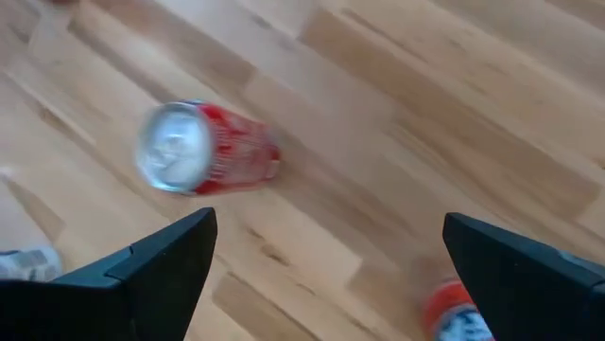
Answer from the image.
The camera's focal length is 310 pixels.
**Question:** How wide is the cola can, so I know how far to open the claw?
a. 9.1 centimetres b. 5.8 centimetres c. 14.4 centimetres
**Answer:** b. 5.8 centimetres

